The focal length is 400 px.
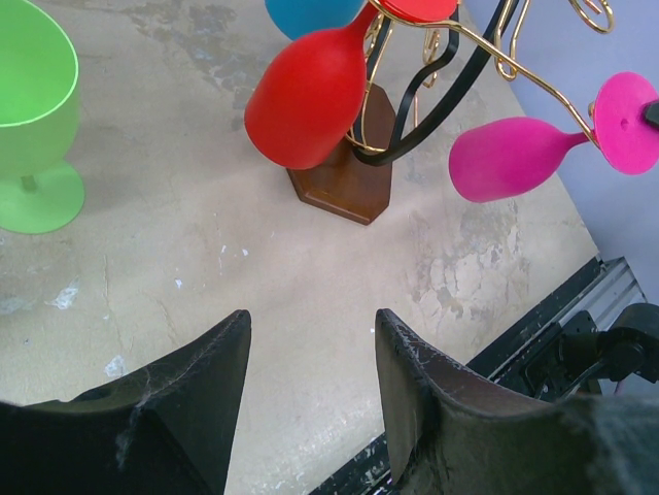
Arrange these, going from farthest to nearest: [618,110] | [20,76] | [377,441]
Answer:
[377,441] > [618,110] > [20,76]

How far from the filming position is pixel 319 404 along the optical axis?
1.297 ft

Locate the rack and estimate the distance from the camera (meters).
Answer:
(346, 180), 0.476 meters

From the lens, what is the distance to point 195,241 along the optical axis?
0.384 meters

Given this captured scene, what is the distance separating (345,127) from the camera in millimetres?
309

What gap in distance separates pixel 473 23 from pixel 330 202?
56.8 centimetres

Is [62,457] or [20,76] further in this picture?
[20,76]

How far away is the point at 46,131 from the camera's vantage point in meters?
0.212

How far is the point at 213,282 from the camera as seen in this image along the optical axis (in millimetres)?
381

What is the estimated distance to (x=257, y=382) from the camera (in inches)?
14.71

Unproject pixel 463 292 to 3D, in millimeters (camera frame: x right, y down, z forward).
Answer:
(173, 55, 535)

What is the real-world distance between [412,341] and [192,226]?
0.326 metres

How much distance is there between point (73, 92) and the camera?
0.211 meters

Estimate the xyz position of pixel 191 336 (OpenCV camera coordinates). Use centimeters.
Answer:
(-12.8, 7.6, 35.7)

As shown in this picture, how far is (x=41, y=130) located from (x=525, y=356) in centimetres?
57.9

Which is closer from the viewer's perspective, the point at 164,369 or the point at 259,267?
the point at 164,369

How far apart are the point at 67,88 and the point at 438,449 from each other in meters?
0.276

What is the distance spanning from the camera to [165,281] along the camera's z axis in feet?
1.184
